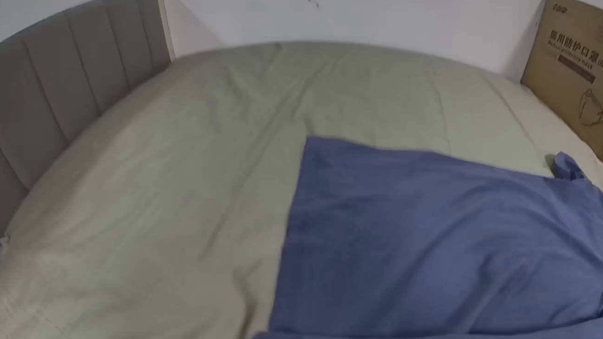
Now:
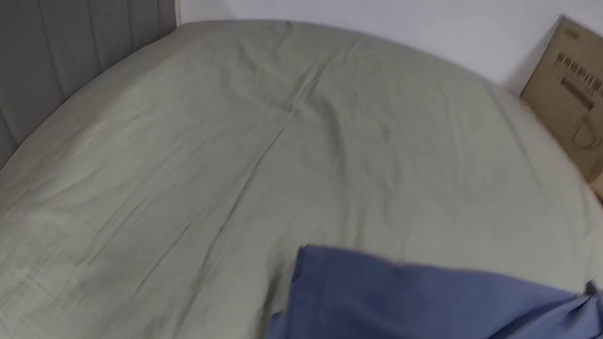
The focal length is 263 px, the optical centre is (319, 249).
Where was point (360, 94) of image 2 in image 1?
[346, 104]
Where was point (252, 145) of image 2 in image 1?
[234, 171]
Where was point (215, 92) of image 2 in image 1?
[202, 123]
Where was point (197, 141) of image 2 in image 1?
[183, 173]
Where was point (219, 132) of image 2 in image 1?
[204, 162]
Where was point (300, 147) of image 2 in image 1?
[282, 167]
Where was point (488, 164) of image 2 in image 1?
[487, 156]
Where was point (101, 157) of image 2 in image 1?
[99, 198]
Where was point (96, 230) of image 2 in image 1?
[94, 266]
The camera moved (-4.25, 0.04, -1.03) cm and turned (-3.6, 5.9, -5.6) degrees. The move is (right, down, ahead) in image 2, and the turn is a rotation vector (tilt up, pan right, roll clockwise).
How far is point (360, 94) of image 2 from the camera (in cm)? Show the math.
Same point in image 1: (346, 104)
Lens distortion: too large to triangulate
Depth by eye ≈ 41.8 cm
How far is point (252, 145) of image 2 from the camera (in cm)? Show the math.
Same point in image 1: (234, 171)
Lens distortion: too large to triangulate
Depth by eye ≈ 29.6 cm
